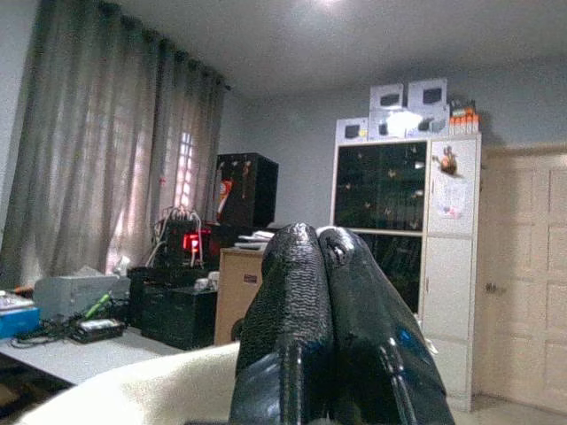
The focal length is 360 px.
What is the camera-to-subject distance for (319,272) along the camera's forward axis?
2.85 inches

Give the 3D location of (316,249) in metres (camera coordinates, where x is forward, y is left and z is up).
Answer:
(0.081, -0.007, -0.008)

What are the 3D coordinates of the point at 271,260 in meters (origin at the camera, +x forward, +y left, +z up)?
(0.078, 0.003, -0.010)

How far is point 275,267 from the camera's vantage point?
0.073 metres

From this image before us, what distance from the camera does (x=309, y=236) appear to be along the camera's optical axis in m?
0.085

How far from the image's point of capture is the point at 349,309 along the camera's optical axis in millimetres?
65

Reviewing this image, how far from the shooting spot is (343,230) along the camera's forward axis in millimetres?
91

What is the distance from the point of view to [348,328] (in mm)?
62

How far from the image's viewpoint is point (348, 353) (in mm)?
61

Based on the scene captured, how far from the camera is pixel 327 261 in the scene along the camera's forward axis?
0.079 metres

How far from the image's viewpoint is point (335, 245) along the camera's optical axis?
8.3 centimetres
